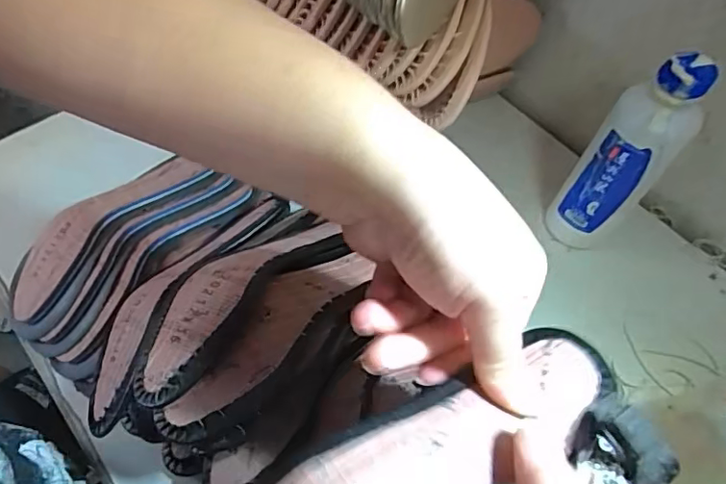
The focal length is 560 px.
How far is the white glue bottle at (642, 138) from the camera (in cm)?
43.2
